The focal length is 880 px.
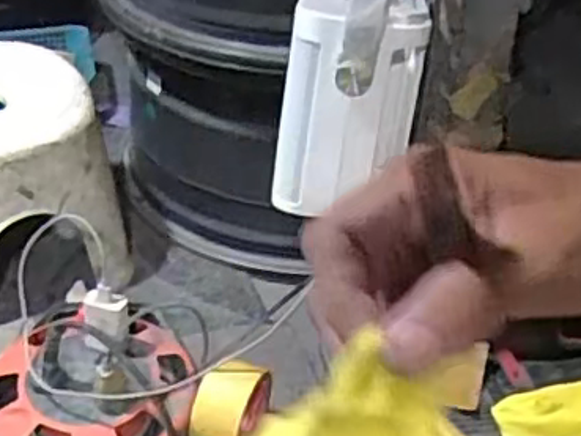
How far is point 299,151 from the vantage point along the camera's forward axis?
0.66 m

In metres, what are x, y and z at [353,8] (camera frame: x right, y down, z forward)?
(0.044, -0.146, 0.617)

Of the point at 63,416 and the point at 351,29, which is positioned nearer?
the point at 351,29

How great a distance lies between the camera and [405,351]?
268 millimetres

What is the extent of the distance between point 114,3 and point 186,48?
0.13 meters

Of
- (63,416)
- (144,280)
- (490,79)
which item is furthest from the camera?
(144,280)

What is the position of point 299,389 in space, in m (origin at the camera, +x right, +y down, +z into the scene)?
(0.009, 0.176, 0.908)

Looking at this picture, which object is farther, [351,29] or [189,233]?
[189,233]

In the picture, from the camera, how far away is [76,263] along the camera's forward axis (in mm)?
1043

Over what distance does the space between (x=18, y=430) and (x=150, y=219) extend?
0.40 metres

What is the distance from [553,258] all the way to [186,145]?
0.80m

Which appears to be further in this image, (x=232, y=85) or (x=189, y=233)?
(x=189, y=233)

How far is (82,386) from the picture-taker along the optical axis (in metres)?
0.81

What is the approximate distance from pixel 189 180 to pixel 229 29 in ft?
0.72

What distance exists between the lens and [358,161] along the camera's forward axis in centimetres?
66.9

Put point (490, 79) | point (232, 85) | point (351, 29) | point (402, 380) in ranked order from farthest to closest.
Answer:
point (232, 85) → point (490, 79) → point (351, 29) → point (402, 380)

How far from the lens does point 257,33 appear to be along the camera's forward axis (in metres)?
0.91

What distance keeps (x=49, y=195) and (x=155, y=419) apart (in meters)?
0.28

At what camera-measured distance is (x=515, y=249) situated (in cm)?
28.3

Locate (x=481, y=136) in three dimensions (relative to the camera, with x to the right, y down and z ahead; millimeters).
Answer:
(155, -67, 731)

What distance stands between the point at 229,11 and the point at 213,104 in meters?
0.12

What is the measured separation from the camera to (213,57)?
940mm

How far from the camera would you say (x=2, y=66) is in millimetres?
1013
